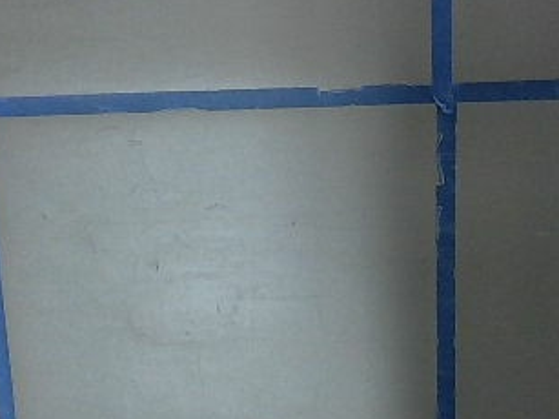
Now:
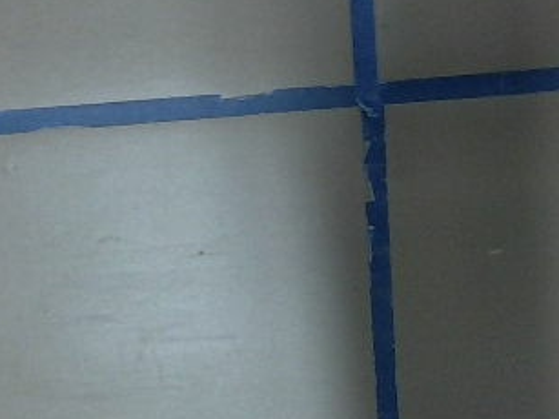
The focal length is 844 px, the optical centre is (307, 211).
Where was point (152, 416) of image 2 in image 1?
[240, 363]
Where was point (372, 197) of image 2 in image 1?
[442, 181]
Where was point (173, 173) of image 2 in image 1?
[274, 153]
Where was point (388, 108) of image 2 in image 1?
[460, 105]
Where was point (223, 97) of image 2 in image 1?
[320, 90]
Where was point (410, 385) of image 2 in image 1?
[465, 347]
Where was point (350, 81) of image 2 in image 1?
[428, 81]
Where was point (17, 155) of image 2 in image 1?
[143, 132]
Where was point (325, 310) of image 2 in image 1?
[395, 278]
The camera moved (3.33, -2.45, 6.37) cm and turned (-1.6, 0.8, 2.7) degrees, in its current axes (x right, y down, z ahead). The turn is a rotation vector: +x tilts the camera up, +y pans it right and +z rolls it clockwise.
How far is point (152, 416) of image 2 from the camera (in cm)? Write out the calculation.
Match in image 1: (240, 363)
Lens distortion: small
Without the rotation = (240, 363) rotated by (1.6, -0.8, -2.7) degrees = (235, 342)
Shift in x = 235 − 152 = 83 px
Pixels from centre = 235 − 307 = -72 px
Depth = (focal length × move right − pixels from centre × move ahead) ÷ shift = (844 × 3.33 − (-72) × 6.37) ÷ 83 = (2810.52 − (-458.64)) ÷ 83 = 3269.16 ÷ 83 = 39.4 cm
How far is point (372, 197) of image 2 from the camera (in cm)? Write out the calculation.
Match in image 1: (442, 181)
Lens distortion: small
Without the rotation = (442, 181) rotated by (1.6, -0.8, -2.7) degrees = (428, 151)
Shift in x = 428 − 372 = 56 px
Pixels from centre = 428 − 307 = 121 px
Depth = (focal length × move right − pixels from centre × move ahead) ÷ shift = (844 × 3.33 − 121 × 6.37) ÷ 56 = (2810.52 − 770.77) ÷ 56 = 2039.75 ÷ 56 = 36.4 cm
